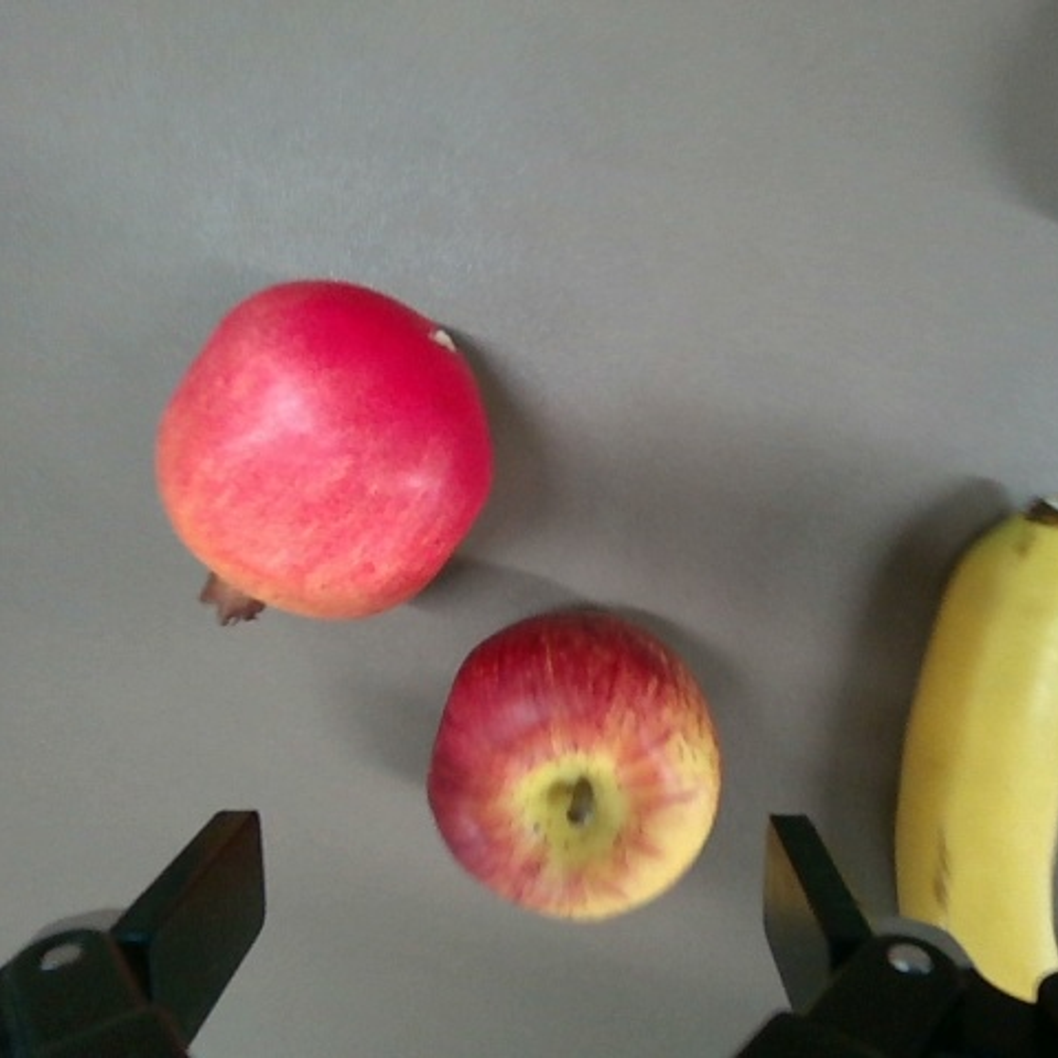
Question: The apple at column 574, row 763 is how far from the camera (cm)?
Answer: about 19 centimeters

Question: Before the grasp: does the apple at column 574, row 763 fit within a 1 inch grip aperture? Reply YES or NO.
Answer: NO

